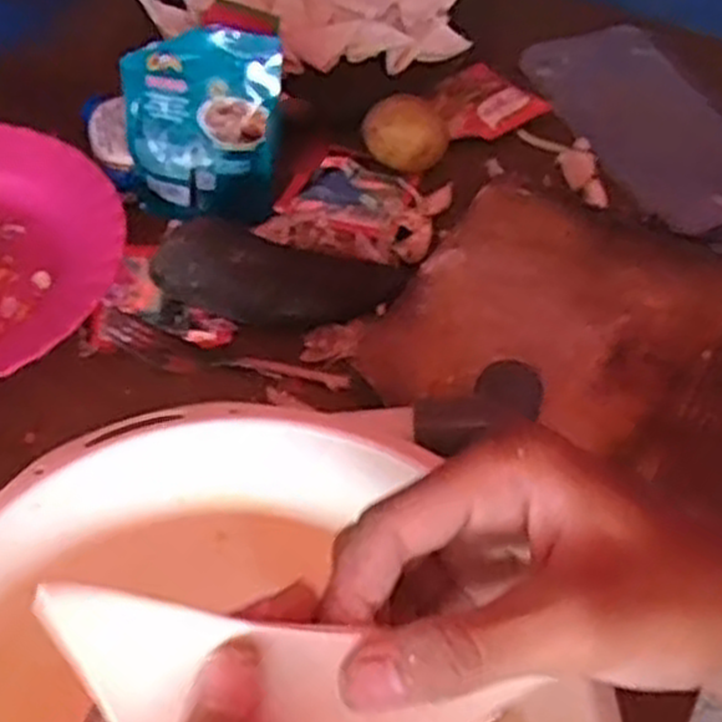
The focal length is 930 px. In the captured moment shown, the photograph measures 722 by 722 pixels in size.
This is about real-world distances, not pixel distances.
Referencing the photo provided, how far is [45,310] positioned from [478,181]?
284 millimetres

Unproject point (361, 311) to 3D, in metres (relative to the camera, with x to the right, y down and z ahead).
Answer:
(0.000, -0.028, 0.533)

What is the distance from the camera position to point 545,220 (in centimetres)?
58.9

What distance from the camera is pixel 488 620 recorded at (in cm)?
22.4

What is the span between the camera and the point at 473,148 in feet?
2.099

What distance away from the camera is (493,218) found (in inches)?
23.03

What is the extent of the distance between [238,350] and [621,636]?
334 millimetres

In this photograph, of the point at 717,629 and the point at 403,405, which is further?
the point at 403,405

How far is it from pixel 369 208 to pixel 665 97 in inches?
9.73

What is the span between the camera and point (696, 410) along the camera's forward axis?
0.511 m

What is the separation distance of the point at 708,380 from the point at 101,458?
0.338m

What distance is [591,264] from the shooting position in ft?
1.851

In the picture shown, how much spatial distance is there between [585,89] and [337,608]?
21.65 inches

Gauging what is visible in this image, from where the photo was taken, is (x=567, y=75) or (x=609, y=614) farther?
(x=567, y=75)

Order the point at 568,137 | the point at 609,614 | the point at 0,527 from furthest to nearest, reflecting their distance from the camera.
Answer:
the point at 568,137
the point at 0,527
the point at 609,614

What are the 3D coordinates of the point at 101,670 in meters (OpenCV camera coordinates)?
(-0.057, 0.068, 0.197)

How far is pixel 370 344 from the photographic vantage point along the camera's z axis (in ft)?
1.689

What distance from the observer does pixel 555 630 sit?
0.221 meters

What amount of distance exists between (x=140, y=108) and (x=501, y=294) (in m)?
0.238

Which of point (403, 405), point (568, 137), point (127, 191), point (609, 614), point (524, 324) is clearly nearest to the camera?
point (609, 614)

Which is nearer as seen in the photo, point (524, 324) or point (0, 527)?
point (0, 527)

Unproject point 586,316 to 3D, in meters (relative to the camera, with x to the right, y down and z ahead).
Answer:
(0.128, -0.025, 0.538)

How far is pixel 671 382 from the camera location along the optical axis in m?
0.518
